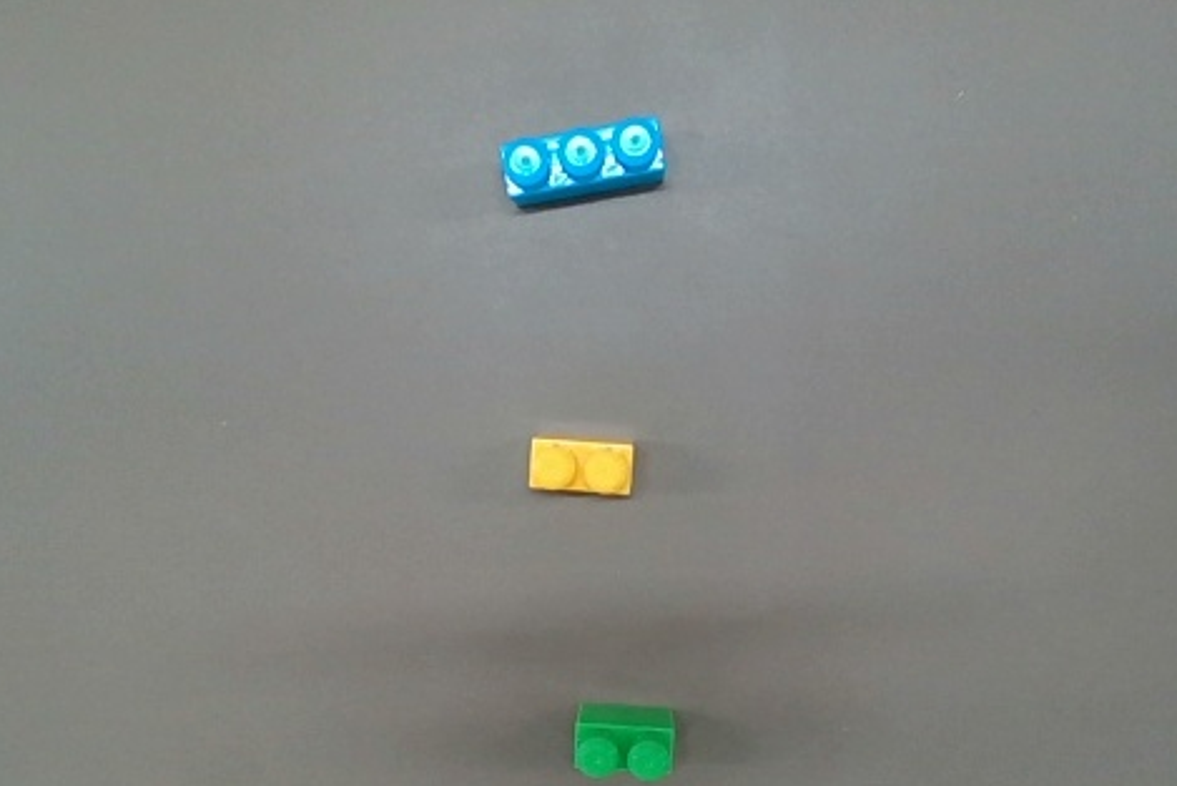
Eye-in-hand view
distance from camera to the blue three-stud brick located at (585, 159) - 57 centimeters
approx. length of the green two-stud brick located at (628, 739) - 6 centimeters
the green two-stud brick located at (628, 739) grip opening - 4 centimeters
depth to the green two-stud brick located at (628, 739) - 62 centimeters
